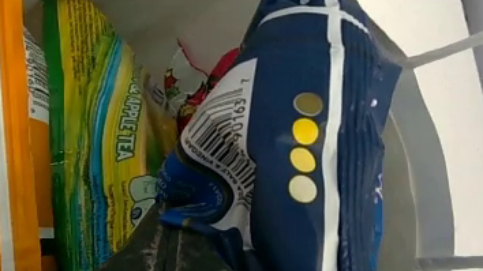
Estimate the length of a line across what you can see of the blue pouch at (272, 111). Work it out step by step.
Actual span ≈ 4.4 cm
Edges: (197, 107), (385, 119)
Span in the image = √((385 - 197)² + (119 - 107)²) = 188 px
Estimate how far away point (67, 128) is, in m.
0.177
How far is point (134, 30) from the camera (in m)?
0.232
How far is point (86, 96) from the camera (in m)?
0.183
